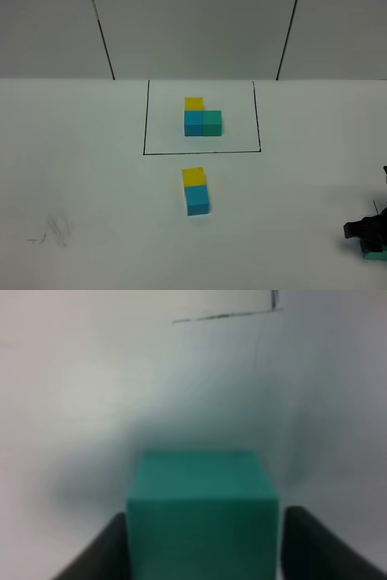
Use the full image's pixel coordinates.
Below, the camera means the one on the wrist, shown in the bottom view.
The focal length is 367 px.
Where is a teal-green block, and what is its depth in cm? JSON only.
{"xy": [202, 496], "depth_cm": 9.8}
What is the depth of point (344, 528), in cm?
13.1
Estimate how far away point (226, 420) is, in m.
0.121
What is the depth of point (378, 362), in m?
0.118
